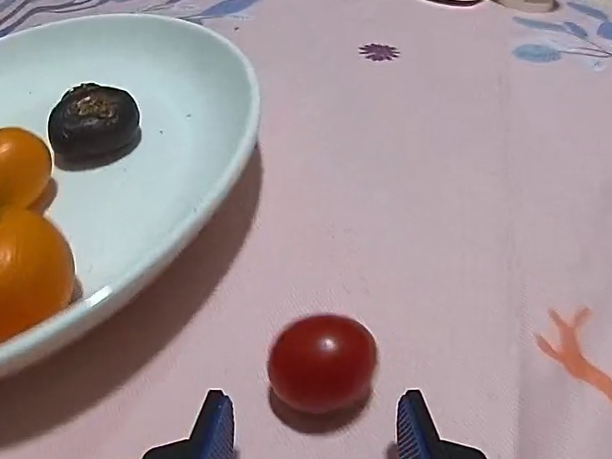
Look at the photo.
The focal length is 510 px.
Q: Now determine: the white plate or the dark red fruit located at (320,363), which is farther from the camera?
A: white plate
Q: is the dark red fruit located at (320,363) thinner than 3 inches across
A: yes
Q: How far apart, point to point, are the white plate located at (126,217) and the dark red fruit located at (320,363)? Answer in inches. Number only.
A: 4.3
